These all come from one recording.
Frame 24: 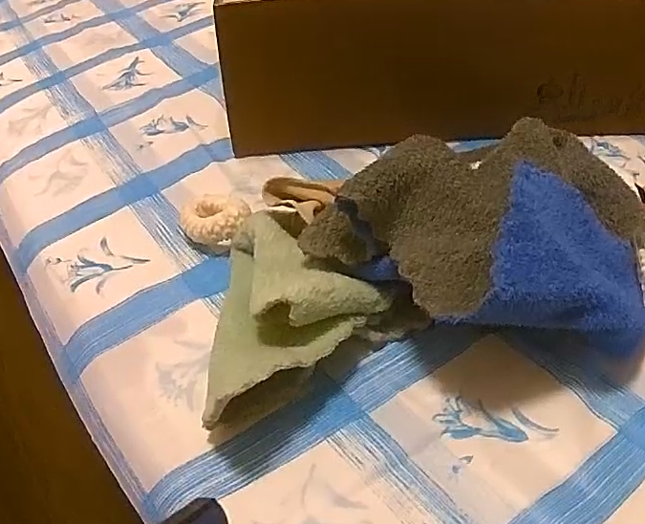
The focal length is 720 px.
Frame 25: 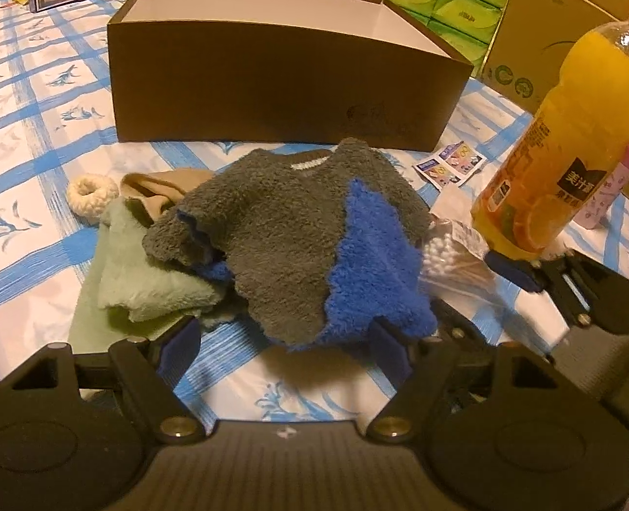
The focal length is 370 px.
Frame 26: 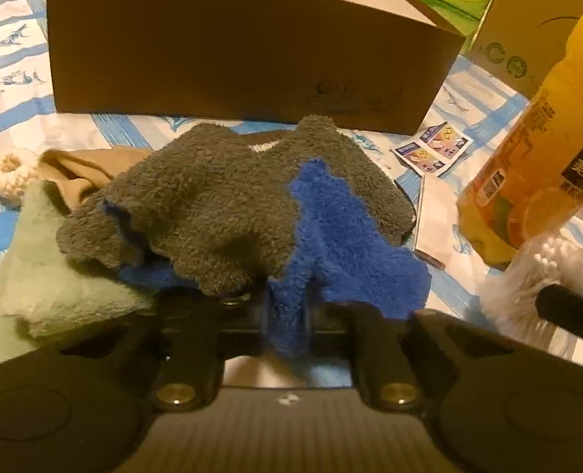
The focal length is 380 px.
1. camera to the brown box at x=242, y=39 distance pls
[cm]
24.3 centimeters.
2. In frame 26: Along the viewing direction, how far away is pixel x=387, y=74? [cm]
29.3 centimeters.
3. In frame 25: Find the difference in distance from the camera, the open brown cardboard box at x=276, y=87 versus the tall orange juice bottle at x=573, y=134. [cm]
7.5 centimeters.
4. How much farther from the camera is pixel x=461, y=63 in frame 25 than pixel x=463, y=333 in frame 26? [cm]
21.9 centimeters.
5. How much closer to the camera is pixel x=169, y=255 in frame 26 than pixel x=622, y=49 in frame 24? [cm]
32.7 centimeters.
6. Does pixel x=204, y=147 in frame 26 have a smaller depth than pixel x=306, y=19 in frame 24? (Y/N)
Y.
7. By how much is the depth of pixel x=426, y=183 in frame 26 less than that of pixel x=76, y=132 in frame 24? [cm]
26.2 centimeters.
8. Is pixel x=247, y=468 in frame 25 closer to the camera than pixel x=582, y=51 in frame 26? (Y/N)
Y.
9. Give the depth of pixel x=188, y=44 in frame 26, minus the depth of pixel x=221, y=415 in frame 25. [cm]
5.7 centimeters.
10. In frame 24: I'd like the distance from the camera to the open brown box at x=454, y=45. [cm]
45.3 centimeters.
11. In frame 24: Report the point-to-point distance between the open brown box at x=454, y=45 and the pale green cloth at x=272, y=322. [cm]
22.8 centimeters.
